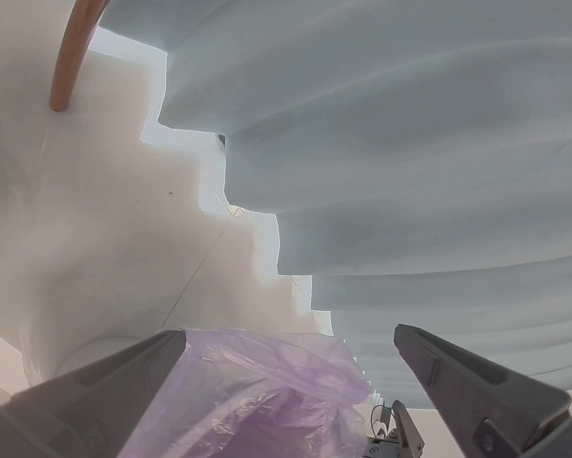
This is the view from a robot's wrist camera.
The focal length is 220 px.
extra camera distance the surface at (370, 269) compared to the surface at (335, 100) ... 11.2 centimeters
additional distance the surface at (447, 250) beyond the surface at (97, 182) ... 9.2 centimeters
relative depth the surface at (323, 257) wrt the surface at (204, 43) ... 20.9 centimeters
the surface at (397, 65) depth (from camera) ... 22.8 centimeters
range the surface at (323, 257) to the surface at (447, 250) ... 23.4 centimeters
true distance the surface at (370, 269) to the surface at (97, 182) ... 46.1 centimeters
